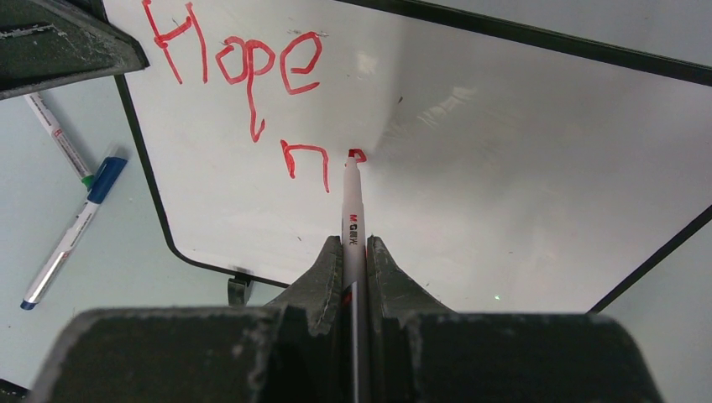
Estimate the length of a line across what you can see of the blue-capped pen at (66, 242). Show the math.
Physical size ≈ 14.2 cm
Opposite edges: (26, 309), (117, 157)
Apparent size = √((117 - 26)² + (309 - 157)²) = 177 px
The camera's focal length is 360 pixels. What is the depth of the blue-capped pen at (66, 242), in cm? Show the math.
Depth = focal length · physical size / apparent size = 360 · 14.2 / 177 = 28.9 cm
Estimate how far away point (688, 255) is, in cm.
30.2
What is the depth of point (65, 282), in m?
0.297
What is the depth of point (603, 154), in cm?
16.1
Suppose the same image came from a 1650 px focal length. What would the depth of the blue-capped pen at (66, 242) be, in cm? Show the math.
Depth = focal length · physical size / apparent size = 1650 · 14.2 / 177 = 132.4 cm
